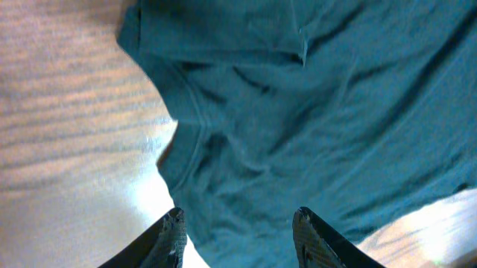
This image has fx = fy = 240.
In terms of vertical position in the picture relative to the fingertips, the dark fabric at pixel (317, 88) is further up.
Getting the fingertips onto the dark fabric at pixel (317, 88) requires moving 74 millimeters right, 9 millimeters up and 157 millimeters forward.
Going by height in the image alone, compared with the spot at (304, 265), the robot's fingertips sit higher.
